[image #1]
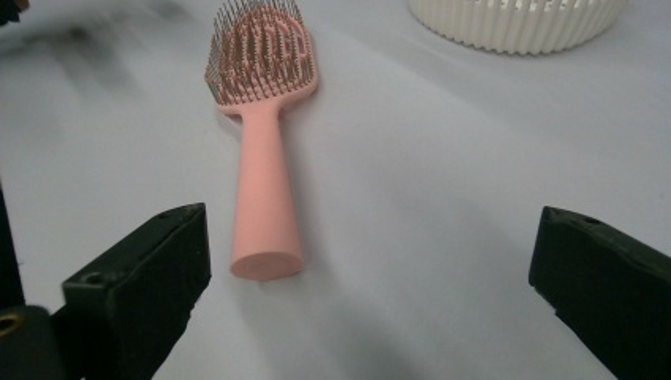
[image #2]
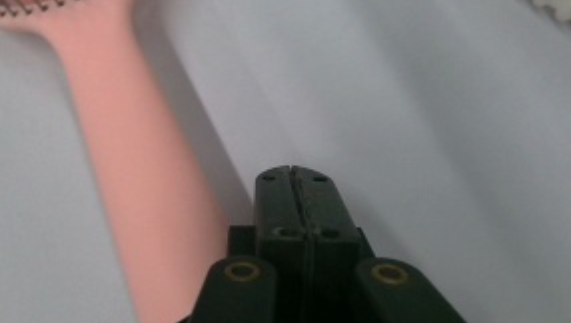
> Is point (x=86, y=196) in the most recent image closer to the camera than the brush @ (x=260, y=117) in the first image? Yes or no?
Yes.
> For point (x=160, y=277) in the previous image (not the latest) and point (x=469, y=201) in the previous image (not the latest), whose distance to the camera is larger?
Point (x=469, y=201) in the previous image (not the latest).
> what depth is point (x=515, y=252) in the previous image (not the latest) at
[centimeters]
14.7 cm.
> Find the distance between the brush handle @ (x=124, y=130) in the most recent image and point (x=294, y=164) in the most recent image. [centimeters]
4.8 cm.
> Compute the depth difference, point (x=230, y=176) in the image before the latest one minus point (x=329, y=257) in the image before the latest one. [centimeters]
3.9 cm.
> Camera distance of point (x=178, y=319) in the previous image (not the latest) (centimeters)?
7.3 cm.
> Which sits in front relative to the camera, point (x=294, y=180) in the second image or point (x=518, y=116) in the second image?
Point (x=294, y=180) in the second image.
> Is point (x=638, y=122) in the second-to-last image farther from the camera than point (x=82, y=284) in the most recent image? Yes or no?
Yes.
